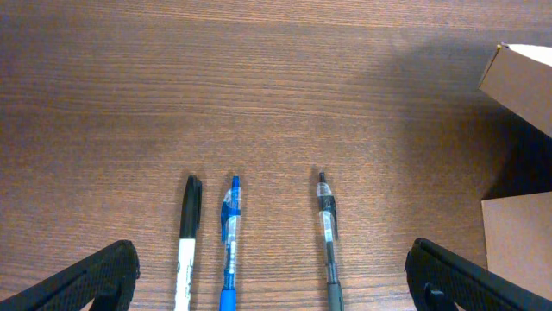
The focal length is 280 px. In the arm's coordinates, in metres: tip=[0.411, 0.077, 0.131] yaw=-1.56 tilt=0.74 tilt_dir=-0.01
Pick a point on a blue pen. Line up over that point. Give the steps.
Blue pen: at (230, 212)
Where the gripper would land: (272, 245)
Error right in the picture ≈ -0.034 m
Error up in the picture ≈ 0.025 m
Picture right, in the arm's axes = (cos(yaw), sin(yaw)) = (cos(-1.56), sin(-1.56)) = (0.011, -1.000)
Picture up, in the arm's axes = (-sin(yaw), cos(yaw)) = (1.000, 0.011)
Move = error right × picture right + error up × picture up = -0.034 × (0.011, -1.000) + 0.025 × (1.000, 0.011) = (0.025, 0.034) m
Target = tip + move = (0.411, 0.077) + (0.025, 0.034) = (0.436, 0.111) m
Distance to move = √(0.025² + 0.034²) = 0.042 m
Lined up before the move (within 0.02 m)? 0.042 ≥ 0.02, so no
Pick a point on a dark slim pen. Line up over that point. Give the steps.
Dark slim pen: at (326, 201)
Where the gripper would land: (272, 245)
Error right in the picture ≈ 0.044 m
Error up in the picture ≈ 0.035 m
Picture right, in the arm's axes = (cos(yaw), sin(yaw)) = (cos(-1.56), sin(-1.56)) = (0.011, -1.000)
Picture up, in the arm's axes = (-sin(yaw), cos(yaw)) = (1.000, 0.011)
Move = error right × picture right + error up × picture up = 0.044 × (0.011, -1.000) + 0.035 × (1.000, 0.011) = (0.035, -0.044) m
Target = tip + move = (0.411, 0.077) + (0.035, -0.044) = (0.446, 0.033) m
Distance to move = √(0.035² + (-0.044)²) = 0.056 m
Lined up before the move (within 0.02 m)? 0.056 ≥ 0.02, so no
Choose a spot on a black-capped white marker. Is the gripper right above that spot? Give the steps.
Black-capped white marker: at (192, 193)
Where the gripper would land: (272, 245)
Error right in the picture ≈ -0.066 m
Error up in the picture ≈ 0.041 m
Picture right, in the arm's axes = (cos(yaw), sin(yaw)) = (cos(-1.56), sin(-1.56)) = (0.011, -1.000)
Picture up, in the arm's axes = (-sin(yaw), cos(yaw)) = (1.000, 0.011)
Move = error right × picture right + error up × picture up = -0.066 × (0.011, -1.000) + 0.041 × (1.000, 0.011) = (0.040, 0.066) m
Target = tip + move = (0.411, 0.077) + (0.040, 0.066) = (0.451, 0.143) m
Distance to move = √(0.040² + 0.066²) = 0.077 m
Lined up (within 0.02 m)? 0.077 ≥ 0.02, so no
